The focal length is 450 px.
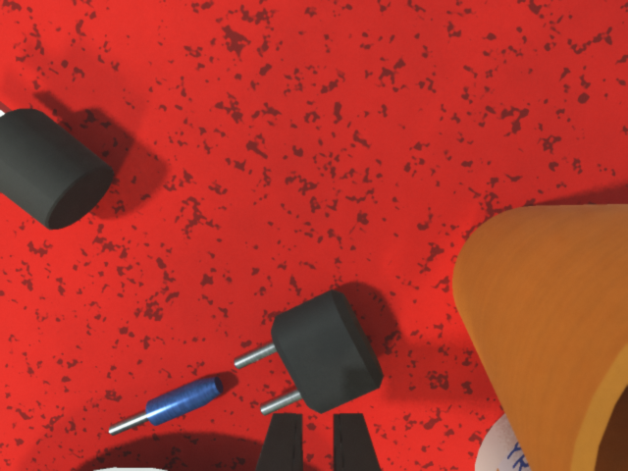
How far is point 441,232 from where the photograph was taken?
0.155 meters

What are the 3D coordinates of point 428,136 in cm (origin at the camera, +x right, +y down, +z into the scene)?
(3.8, -3.3, 15.0)

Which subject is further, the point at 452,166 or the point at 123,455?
the point at 123,455

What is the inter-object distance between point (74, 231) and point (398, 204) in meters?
0.114

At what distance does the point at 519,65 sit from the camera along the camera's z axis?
145mm

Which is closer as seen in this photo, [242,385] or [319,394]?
[319,394]

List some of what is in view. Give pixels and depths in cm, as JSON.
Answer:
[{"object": "charger", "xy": [320, 354], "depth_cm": 14.4}, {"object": "cup", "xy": [553, 329], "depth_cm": 7.3}, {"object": "plug", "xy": [173, 404], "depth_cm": 15.9}]

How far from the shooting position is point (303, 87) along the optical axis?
0.149 metres

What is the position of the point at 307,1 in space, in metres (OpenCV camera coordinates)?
(-0.002, -0.074, 0.145)

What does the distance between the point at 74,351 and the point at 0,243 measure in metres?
0.047

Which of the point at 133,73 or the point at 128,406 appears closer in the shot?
the point at 133,73

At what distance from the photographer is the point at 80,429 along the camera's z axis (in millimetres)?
173

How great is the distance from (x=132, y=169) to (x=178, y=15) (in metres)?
0.052

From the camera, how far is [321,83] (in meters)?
0.149

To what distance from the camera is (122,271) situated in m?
0.162

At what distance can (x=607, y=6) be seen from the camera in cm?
14.1

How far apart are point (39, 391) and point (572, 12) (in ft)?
0.742

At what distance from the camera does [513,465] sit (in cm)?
14.6
